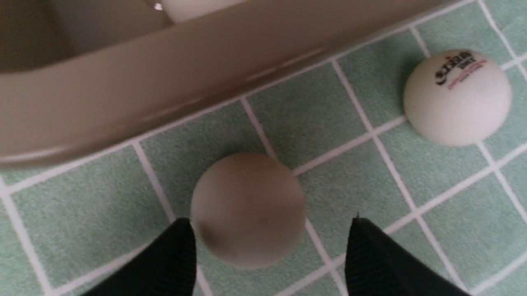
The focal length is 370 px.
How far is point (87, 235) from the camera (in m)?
0.135
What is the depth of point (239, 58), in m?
0.065
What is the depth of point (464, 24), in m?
0.194
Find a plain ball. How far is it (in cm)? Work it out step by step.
Pixel: (248, 211)
Edge pixels: (214, 164), (285, 256)
Size in the image = sqrt((285 - 214)**2 + (256 - 164)**2) = 116 px
Actual size ~ 3.9 cm
Depth = focal length * actual size / size in the image = 370 * 3.9 / 116 = 12.4 cm
